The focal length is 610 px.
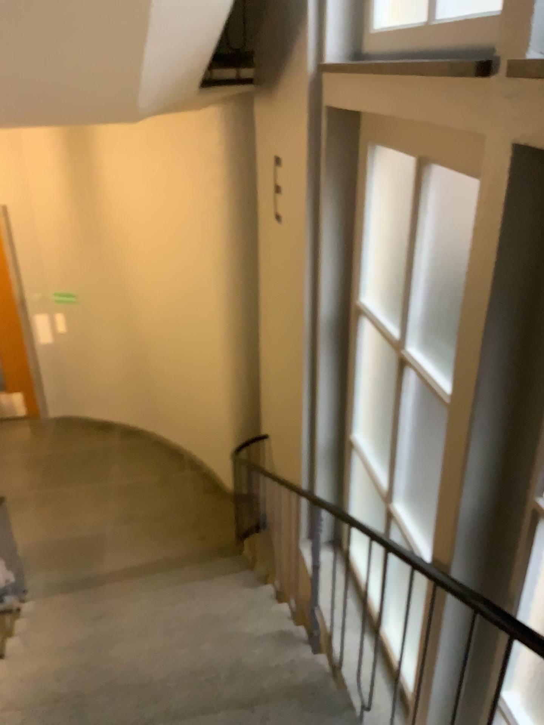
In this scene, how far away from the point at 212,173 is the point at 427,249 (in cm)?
270

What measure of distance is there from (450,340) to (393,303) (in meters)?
0.46

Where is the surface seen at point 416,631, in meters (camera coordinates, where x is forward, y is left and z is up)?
(2.16, -0.51, -0.98)

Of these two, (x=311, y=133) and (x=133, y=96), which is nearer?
(x=311, y=133)

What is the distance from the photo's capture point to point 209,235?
492cm

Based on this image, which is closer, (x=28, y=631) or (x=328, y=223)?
(x=328, y=223)

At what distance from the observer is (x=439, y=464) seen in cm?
230

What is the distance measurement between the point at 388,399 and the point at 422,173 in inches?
48.3

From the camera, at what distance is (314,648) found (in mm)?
3080

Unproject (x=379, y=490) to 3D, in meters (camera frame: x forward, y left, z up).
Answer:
(3.38, -0.60, -0.75)

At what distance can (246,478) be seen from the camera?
15.9ft

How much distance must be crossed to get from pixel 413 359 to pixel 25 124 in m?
2.47

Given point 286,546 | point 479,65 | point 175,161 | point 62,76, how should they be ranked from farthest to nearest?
point 175,161
point 286,546
point 62,76
point 479,65

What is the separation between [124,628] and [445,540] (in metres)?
2.33

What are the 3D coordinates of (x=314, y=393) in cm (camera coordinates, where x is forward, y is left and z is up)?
(361, -26, -23)

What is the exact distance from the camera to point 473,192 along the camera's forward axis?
2148 mm

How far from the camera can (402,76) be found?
1.97 m

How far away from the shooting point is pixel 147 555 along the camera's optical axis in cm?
489

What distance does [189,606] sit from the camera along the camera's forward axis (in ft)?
12.4

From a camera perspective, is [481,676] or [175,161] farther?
[175,161]

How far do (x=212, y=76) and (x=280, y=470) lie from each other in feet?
9.11

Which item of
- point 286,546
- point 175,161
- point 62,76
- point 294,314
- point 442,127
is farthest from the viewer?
point 175,161

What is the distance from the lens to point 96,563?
4.70m
